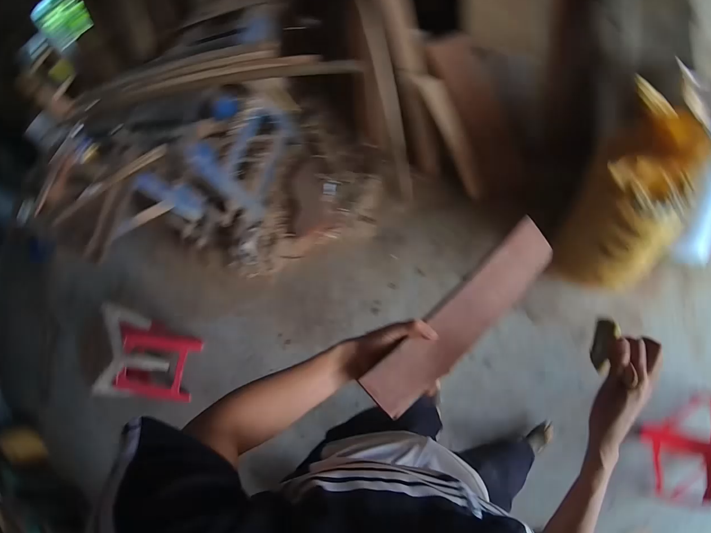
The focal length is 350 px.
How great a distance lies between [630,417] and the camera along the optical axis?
264 mm

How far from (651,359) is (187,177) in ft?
4.498

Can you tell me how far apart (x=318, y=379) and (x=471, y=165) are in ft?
3.762

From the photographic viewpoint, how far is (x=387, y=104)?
1.276m

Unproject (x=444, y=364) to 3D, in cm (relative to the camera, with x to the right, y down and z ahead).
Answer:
(11.4, 12.8, 42.8)

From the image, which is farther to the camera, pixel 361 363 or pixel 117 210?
pixel 117 210

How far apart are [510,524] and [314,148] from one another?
166.4cm

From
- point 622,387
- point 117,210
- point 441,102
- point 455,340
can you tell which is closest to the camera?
point 622,387

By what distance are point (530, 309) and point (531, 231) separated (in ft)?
2.616

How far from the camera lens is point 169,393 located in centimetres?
145.3

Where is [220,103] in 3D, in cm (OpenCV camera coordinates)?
(-59.3, -70.0, 130.6)

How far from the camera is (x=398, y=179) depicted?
145.0cm

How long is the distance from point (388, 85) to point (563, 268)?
3.195 ft

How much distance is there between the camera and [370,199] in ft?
4.949

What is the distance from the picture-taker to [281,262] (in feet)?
5.210

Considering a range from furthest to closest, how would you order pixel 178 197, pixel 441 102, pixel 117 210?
pixel 441 102 → pixel 178 197 → pixel 117 210

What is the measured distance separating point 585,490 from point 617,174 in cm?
77.7

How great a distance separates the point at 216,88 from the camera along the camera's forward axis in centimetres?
123.4

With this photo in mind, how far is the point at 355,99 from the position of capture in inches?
56.56

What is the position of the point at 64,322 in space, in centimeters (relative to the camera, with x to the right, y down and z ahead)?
(-216.3, 46.4, 189.0)

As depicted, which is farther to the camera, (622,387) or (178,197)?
(178,197)

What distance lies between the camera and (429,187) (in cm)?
140.9

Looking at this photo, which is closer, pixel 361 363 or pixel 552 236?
pixel 361 363
